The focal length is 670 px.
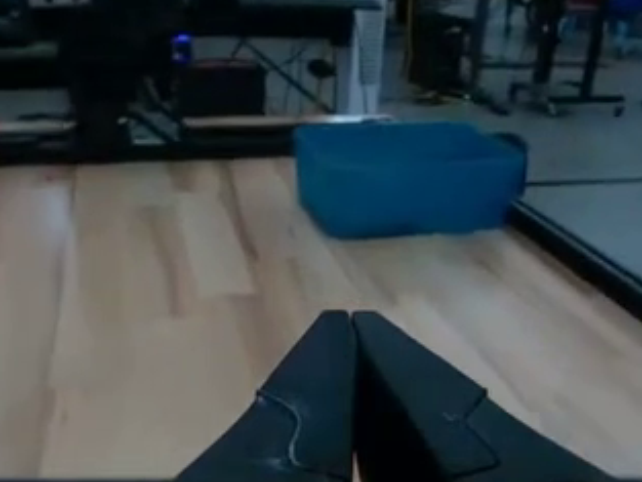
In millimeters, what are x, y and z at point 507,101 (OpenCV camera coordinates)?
(1288, -974, 4690)

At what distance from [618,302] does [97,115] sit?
0.523 m

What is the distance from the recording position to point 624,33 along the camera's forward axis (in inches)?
213.73

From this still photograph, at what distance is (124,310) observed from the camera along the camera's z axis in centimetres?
44.0

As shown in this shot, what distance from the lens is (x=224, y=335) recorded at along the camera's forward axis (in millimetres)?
420

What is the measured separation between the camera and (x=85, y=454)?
0.318m

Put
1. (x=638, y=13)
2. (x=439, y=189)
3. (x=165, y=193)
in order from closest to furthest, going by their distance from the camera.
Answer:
1. (x=439, y=189)
2. (x=165, y=193)
3. (x=638, y=13)

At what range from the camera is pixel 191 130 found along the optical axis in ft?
2.571

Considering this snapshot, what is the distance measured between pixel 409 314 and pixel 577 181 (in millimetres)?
3086

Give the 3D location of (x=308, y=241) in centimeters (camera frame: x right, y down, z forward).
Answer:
(-1.2, 0.0, 55.8)

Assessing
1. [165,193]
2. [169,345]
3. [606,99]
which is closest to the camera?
[169,345]

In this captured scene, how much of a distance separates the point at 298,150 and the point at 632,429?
1.197 feet

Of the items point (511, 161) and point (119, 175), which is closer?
point (511, 161)

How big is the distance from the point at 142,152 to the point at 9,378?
39.8cm

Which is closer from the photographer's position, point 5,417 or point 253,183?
point 5,417

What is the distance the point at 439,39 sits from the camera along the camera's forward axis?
189.25 inches

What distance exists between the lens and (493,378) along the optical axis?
0.399 meters

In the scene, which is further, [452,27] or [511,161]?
[452,27]

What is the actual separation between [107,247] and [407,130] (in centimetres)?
31.9

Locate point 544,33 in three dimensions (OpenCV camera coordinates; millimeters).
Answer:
(1538, -1438, 4664)

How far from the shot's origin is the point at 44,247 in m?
0.519

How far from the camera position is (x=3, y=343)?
15.59 inches

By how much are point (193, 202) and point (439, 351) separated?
0.302 meters
